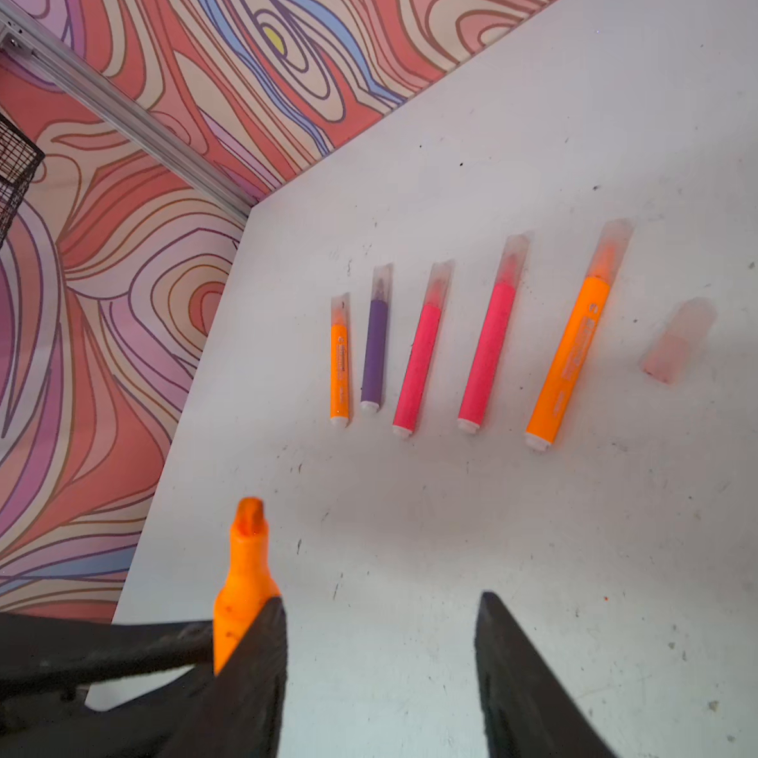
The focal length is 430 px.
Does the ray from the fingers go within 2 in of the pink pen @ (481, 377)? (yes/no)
No
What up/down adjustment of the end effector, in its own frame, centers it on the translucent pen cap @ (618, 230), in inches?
Up 1.7 in
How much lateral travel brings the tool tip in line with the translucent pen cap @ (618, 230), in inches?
Right 5.9 in
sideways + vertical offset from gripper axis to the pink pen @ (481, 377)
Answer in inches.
Right 2.9 in, then down 1.7 in
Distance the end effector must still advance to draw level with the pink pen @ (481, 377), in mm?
About 187 mm
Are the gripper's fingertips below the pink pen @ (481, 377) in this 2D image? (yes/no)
Yes
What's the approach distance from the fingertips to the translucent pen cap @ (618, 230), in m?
About 0.204 m
